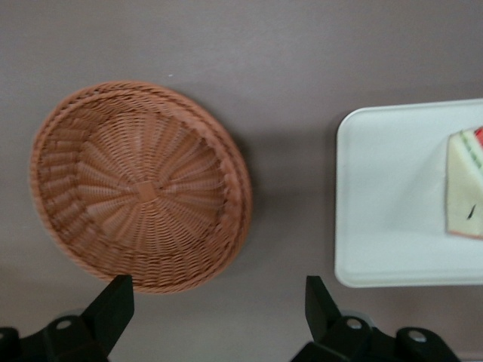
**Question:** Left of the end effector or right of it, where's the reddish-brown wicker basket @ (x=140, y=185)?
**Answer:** left

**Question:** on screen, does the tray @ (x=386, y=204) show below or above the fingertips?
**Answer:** above

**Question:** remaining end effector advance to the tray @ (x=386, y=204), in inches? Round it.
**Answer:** approx. 10 in

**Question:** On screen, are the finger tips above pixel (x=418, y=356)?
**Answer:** yes

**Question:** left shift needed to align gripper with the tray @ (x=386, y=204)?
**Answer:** no

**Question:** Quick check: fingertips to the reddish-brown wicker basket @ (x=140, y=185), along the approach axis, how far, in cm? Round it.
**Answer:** approx. 26 cm

